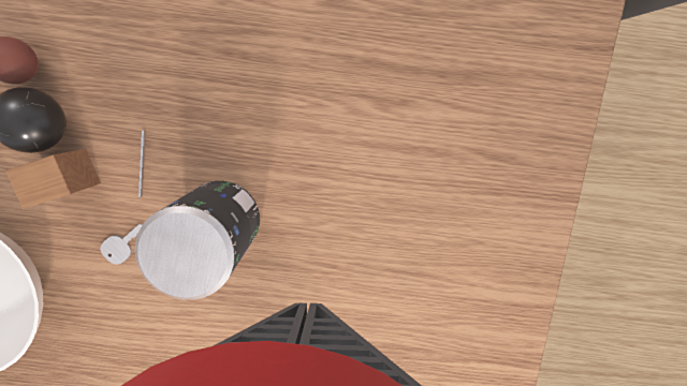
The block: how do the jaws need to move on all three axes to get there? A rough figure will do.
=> 24 centimetres to the left, 1 centimetre up and 24 centimetres forward
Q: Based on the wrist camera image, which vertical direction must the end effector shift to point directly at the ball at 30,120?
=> Up
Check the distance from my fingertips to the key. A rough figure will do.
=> ~36 centimetres
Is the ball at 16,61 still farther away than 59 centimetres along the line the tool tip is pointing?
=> No
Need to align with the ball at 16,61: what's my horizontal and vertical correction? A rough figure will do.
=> 26 centimetres to the left and 11 centimetres up
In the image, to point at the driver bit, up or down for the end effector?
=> Up
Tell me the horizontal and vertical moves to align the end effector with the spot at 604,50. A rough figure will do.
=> 25 centimetres to the right and 12 centimetres up
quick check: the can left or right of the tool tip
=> Left
